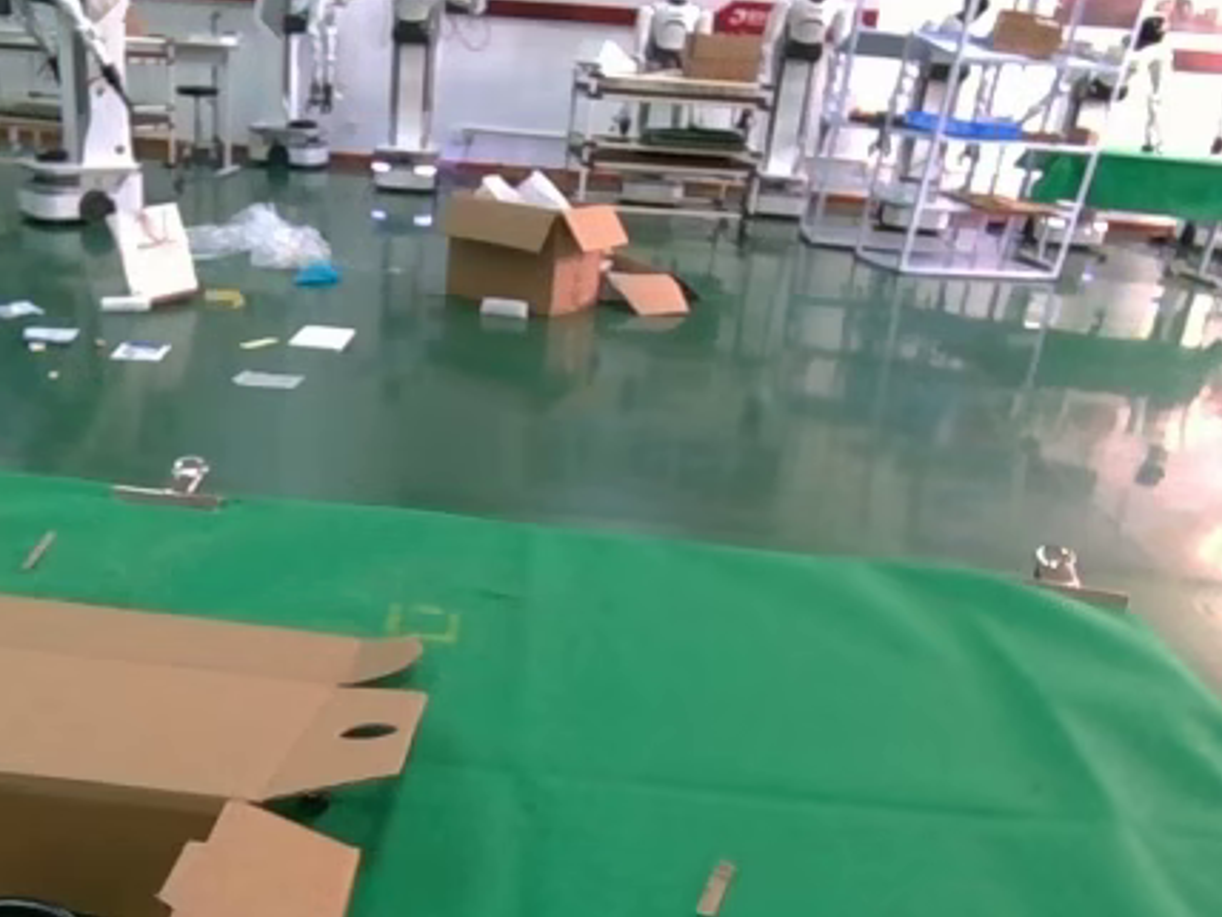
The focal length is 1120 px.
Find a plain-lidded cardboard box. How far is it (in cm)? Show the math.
Position in the image: (523, 252)
Edges: (449, 250), (599, 263)
Size in the image = √((599 - 449)² + (263 - 250)²) = 151 px
Physical size ≈ 53.0 cm
Distance = focal length × physical size / size in the image = 1120 × 53.0 / 151 = 393.1 cm
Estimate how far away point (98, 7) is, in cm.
420.1
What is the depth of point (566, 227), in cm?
373.8
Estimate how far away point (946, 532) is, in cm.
251.7
